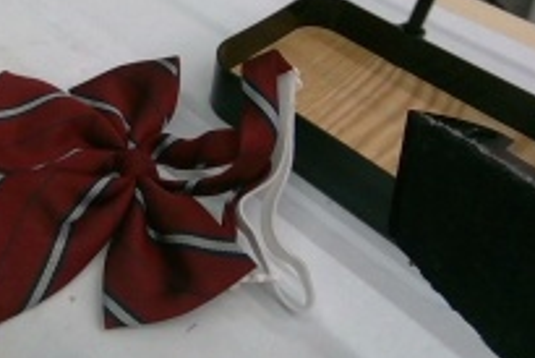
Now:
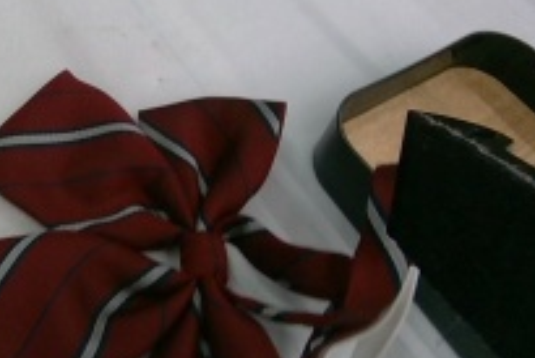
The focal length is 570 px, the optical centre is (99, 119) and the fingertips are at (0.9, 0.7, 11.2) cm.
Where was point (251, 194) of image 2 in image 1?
[166, 118]
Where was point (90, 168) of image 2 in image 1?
[37, 127]
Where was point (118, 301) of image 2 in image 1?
[79, 212]
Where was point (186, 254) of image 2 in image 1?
[123, 166]
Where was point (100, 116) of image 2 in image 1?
[39, 92]
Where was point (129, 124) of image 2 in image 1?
[62, 93]
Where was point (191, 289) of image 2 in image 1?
[132, 188]
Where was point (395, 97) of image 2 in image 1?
[263, 49]
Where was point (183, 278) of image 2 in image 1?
[124, 181]
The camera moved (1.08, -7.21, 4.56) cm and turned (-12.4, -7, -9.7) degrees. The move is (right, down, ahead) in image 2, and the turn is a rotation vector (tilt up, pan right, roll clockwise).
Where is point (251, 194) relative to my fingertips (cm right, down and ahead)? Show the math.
In image 1: (166, 118)
Lens distortion: small
Without the rotation = (166, 118) rotated by (12.4, 7, 9.7) degrees = (250, 10)
Disparity in y = 10 − 194 = -184 px
Pixels from centre = 10 − 119 = -109 px
Depth = (focal length × move down − pixels from centre × move ahead) ÷ disparity = (570 × (-7.21) − (-109) × 4.56) ÷ (-184) = (-4109.7 − (-497.04)) ÷ (-184) = -3612.66 ÷ (-184) = 19.6 cm
Right of the camera = (x − centre x) × depth ÷ focal length = (251 − 99) × 19.6 ÷ 570 = 5.2 cm
Down from the camera = (y − centre y) × depth ÷ focal length = (194 − 119) × 19.6 ÷ 570 = 2.6 cm
Offset = (right, down, depth) − fingertips = (5.2, 2.6, 19.6) − (0.9, 0.7, 11.2) = (4.3, 1.9, 8.4) cm
Would closing now pinch that exact spot? no
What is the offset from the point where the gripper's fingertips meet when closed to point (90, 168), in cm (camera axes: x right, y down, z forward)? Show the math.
In image 1: (37, 127)
Lens distortion: small
Without the rotation = (37, 127) rotated by (12.4, 7, 9.7) degrees = (116, -2)
Disparity in y = -2 − 168 = -170 px
Pixels from centre = -2 − 119 = -121 px
Depth = (focal length × move down − pixels from centre × move ahead) ÷ disparity = (570 × (-7.21) − (-121) × 4.56) ÷ (-170) = (-4109.7 − (-551.76)) ÷ (-170) = -3557.94 ÷ (-170) = 20.9 cm
Right of the camera = (x − centre x) × depth ÷ focal length = (90 − 99) × 20.9 ÷ 570 = -0.3 cm
Down from the camera = (y − centre y) × depth ÷ focal length = (168 − 119) × 20.9 ÷ 570 = 1.8 cm
Offset = (right, down, depth) − fingertips = (-0.3, 1.8, 20.9) − (0.9, 0.7, 11.2) = (-1.2, 1.1, 9.7) cm
Would closing now pinch that exact spot? no
